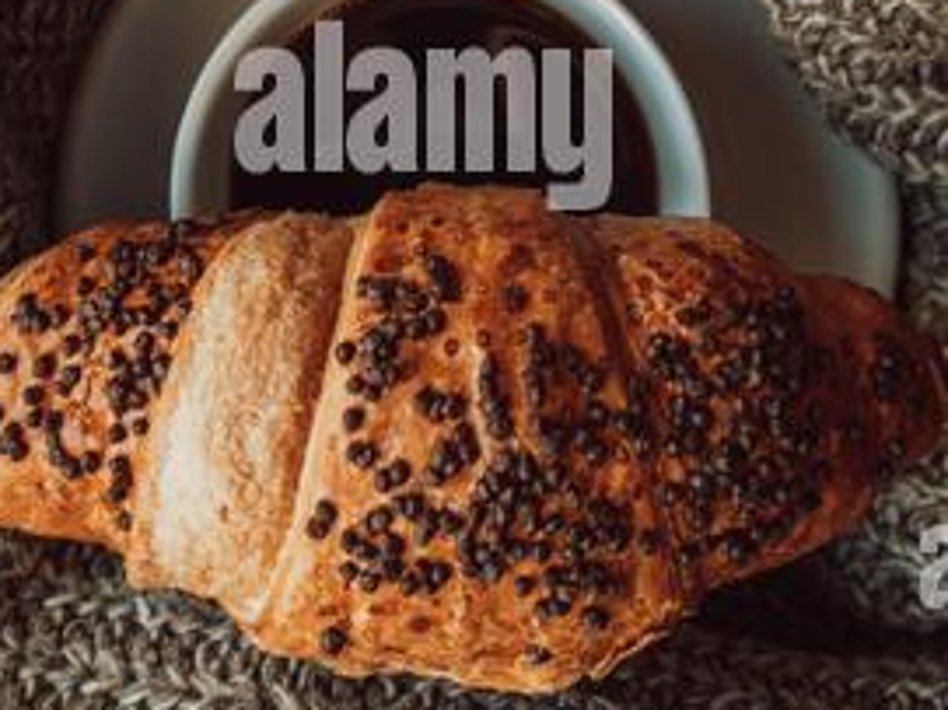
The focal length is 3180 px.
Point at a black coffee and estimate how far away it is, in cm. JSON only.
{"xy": [449, 29], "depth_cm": 54.6}
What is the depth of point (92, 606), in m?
0.54
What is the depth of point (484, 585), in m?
0.49
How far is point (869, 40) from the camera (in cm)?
52.8
